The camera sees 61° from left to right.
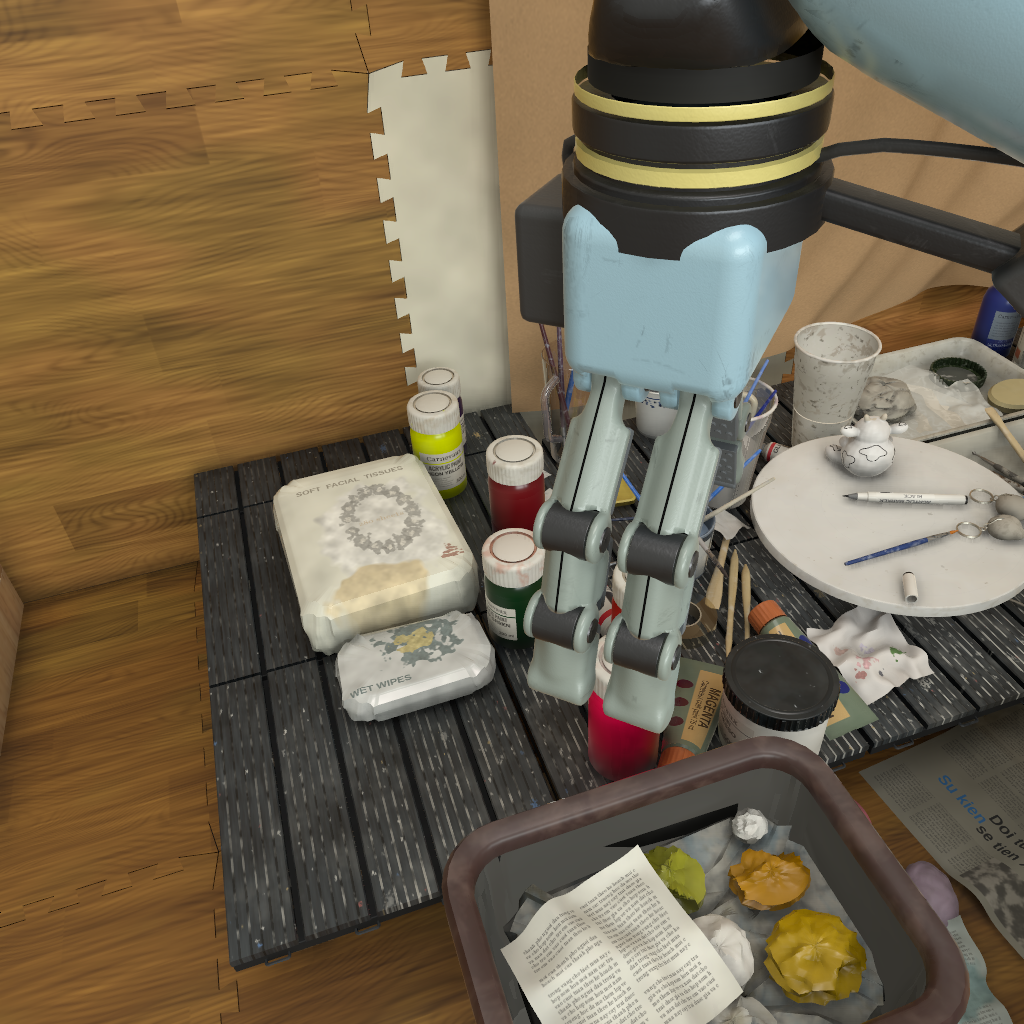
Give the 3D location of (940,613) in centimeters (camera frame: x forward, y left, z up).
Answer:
(83.1, -40.8, -9.7)

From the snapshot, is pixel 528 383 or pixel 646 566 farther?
pixel 528 383

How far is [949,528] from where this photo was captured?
35.92 inches

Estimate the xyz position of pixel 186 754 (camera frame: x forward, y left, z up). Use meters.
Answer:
(0.993, 0.371, -0.276)

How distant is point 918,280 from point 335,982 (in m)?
1.210

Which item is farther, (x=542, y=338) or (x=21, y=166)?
(x=542, y=338)

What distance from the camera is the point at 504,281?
1143 millimetres

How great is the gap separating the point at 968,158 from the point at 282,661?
0.808m

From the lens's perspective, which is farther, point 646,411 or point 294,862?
point 646,411

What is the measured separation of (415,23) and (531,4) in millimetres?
125

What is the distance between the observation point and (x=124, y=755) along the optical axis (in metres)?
0.996

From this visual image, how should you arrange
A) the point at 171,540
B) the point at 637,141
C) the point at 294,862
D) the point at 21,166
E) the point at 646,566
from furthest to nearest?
the point at 171,540 → the point at 21,166 → the point at 294,862 → the point at 646,566 → the point at 637,141

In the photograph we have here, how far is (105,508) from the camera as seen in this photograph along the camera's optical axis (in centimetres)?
115.5

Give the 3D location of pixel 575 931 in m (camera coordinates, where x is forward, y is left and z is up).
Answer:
(0.548, -0.040, -0.264)

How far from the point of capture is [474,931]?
546mm

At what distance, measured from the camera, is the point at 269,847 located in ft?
2.408

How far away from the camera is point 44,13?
2.711 ft

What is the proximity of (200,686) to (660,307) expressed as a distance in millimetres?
984

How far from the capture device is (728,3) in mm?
175

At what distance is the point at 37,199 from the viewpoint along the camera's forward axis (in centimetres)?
91.6

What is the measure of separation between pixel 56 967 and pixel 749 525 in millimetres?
840

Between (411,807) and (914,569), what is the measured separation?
0.539 m

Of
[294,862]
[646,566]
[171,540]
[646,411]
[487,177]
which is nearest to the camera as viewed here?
[646,566]
